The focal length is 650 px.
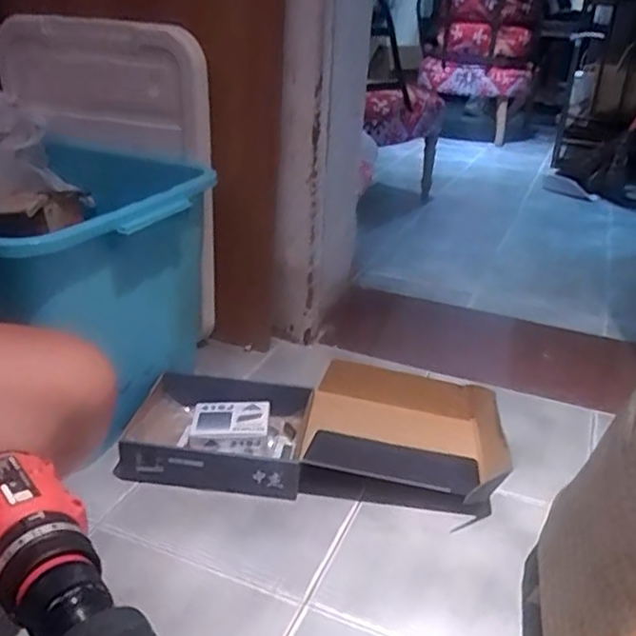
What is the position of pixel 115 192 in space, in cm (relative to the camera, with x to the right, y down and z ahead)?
(-36.0, -22.3, 116.4)

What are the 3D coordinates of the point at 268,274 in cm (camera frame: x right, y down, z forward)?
(-10.2, -9.0, 135.5)

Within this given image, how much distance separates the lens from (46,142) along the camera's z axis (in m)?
1.207

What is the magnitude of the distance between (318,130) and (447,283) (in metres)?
0.667

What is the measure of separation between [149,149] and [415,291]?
0.767 meters

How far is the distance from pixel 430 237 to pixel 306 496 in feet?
4.219

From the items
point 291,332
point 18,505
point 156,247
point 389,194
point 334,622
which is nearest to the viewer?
point 18,505

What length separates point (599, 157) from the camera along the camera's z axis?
2.487 metres

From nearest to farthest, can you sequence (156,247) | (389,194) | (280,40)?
(156,247)
(280,40)
(389,194)

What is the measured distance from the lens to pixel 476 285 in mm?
1666

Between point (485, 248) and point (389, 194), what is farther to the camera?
point (389, 194)

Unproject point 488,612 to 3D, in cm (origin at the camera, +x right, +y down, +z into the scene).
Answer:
(20.2, 34.8, 77.3)

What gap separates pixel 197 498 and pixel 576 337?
950 mm

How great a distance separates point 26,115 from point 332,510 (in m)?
0.865

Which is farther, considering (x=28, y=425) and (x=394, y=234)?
(x=394, y=234)

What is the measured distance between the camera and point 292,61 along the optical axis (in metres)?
1.182

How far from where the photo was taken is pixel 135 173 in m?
1.146

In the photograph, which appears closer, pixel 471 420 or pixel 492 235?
pixel 471 420

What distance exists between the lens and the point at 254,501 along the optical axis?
0.936 meters

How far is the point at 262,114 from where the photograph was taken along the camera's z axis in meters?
1.258

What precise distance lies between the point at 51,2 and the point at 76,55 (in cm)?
25.7

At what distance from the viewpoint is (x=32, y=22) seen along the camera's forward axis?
45.30 inches

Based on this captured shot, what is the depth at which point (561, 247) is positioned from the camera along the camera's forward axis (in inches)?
79.36
